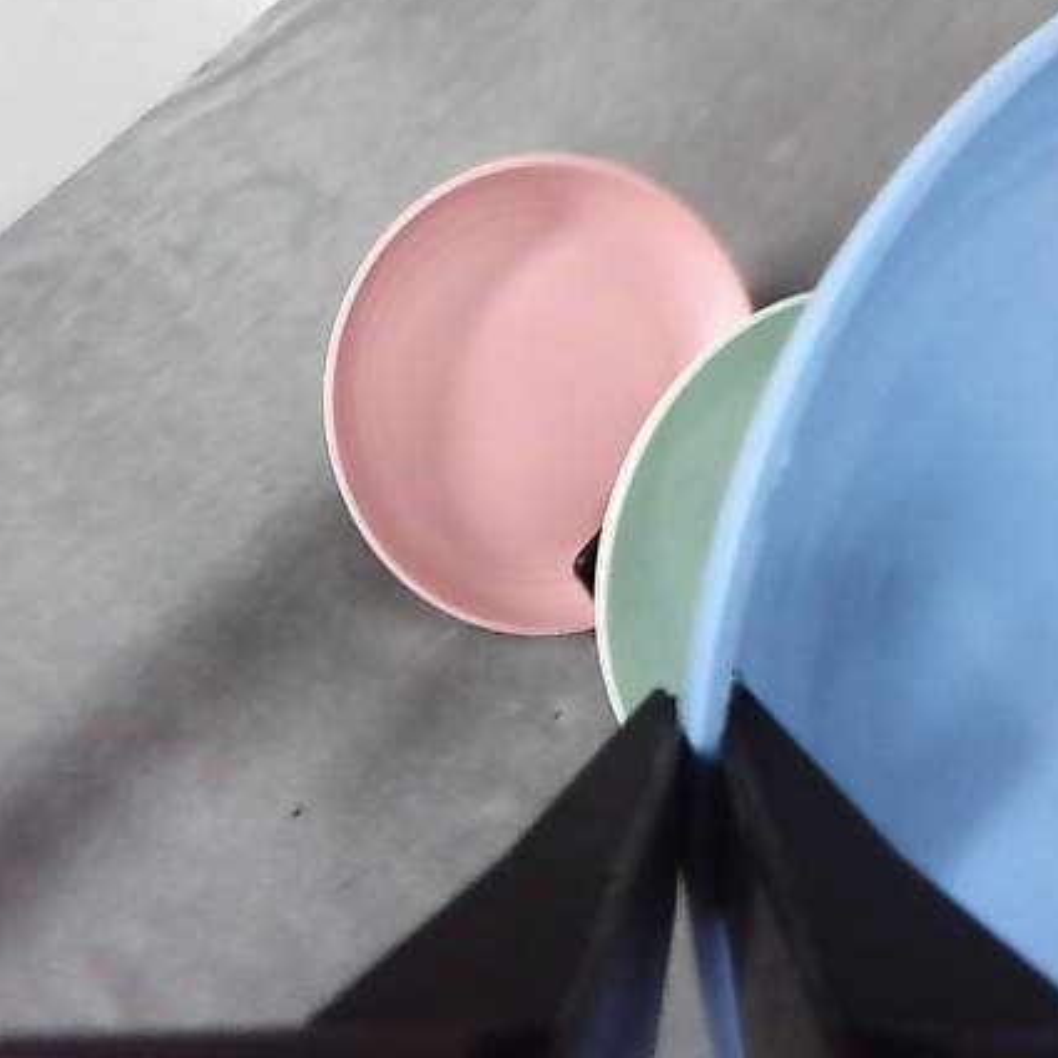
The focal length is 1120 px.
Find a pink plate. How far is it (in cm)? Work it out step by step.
Pixel: (529, 309)
Endpoints: (406, 583), (615, 168)
Apparent size = √((615 - 406)² + (583 - 168)²) = 465 px
Actual size ≈ 19.4 cm
Distance from the camera = focal length × actual size / apparent size = 1120 × 19.4 / 465 = 46.7 cm
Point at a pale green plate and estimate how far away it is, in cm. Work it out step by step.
Pixel: (670, 484)
Endpoints: (610, 702), (729, 335)
Apparent size = √((729 - 610)² + (702 - 335)²) = 386 px
Actual size ≈ 12.5 cm
Distance from the camera = focal length × actual size / apparent size = 1120 × 12.5 / 386 = 36.3 cm
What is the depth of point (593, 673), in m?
0.508
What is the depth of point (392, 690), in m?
0.523
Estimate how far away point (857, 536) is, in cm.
14.9
